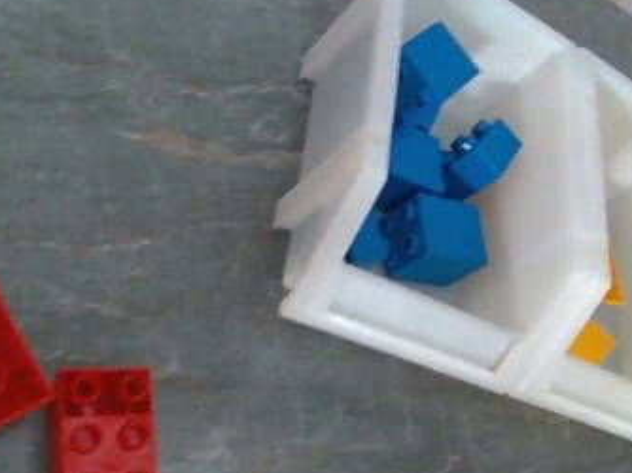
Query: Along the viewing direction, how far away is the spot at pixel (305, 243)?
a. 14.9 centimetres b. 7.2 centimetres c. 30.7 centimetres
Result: c. 30.7 centimetres
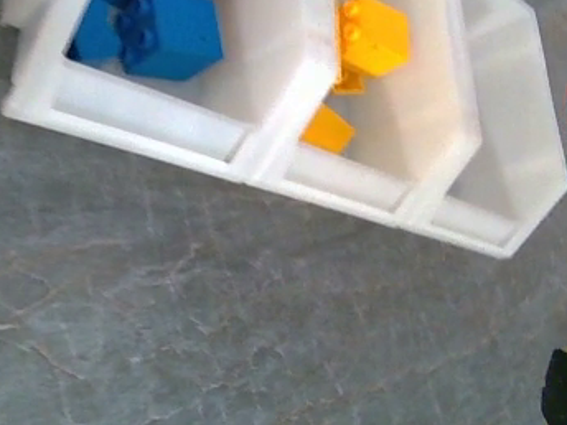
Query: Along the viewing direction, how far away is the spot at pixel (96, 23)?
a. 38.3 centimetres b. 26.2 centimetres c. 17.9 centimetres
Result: b. 26.2 centimetres
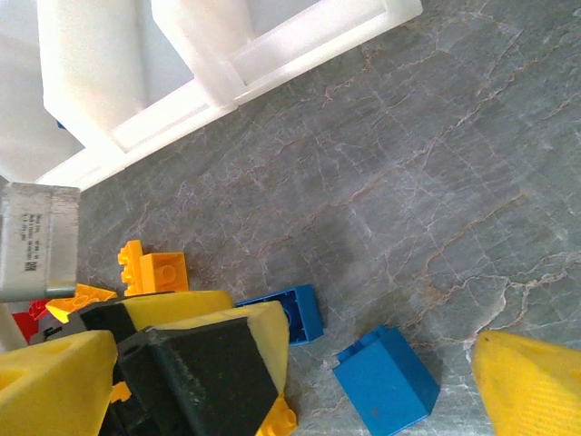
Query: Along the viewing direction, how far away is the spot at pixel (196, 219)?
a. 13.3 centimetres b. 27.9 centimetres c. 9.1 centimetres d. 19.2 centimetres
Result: b. 27.9 centimetres
